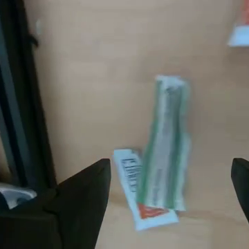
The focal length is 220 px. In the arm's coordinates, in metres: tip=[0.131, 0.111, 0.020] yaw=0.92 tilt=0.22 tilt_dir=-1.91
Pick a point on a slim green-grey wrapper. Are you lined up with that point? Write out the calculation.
Slim green-grey wrapper: pixel (164, 141)
Where the gripper would land: (177, 134)
Error right in the image ~ -0.008 m
Error up in the image ~ -0.006 m
Image right, in the arm's axes = (cos(yaw), sin(yaw)) = (cos(0.92), sin(0.92)) = (0.606, 0.796)
Image up, in the arm's axes = (-sin(yaw), cos(yaw)) = (-0.796, 0.606)
Move = error right * image right + error up * image up = -0.008 * (0.606, 0.796) + (-0.006) * (-0.796, 0.606) = (0.000, -0.010) m
New position = tip + move = (0.131, 0.111) + (0.000, -0.010) = (0.131, 0.101) m
Length of the move = sqrt(0.000**2 + (-0.010)**2) = 0.010 m
Lined up (within 0.02 m)? 0.010 < 0.02, so yes
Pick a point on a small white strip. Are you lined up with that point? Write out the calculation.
Small white strip: pixel (134, 187)
Where the gripper would land: (177, 134)
Error right in the image ~ -0.028 m
Error up in the image ~ -0.043 m
Image right, in the arm's axes = (cos(yaw), sin(yaw)) = (cos(0.92), sin(0.92)) = (0.606, 0.796)
Image up, in the arm's axes = (-sin(yaw), cos(yaw)) = (-0.796, 0.606)
Move = error right * image right + error up * image up = -0.028 * (0.606, 0.796) + (-0.043) * (-0.796, 0.606) = (0.017, -0.048) m
New position = tip + move = (0.131, 0.111) + (0.017, -0.048) = (0.148, 0.063) m
Length of the move = sqrt(0.017**2 + (-0.048)**2) = 0.051 m
Lined up (within 0.02 m)? 0.051 >= 0.02, so no
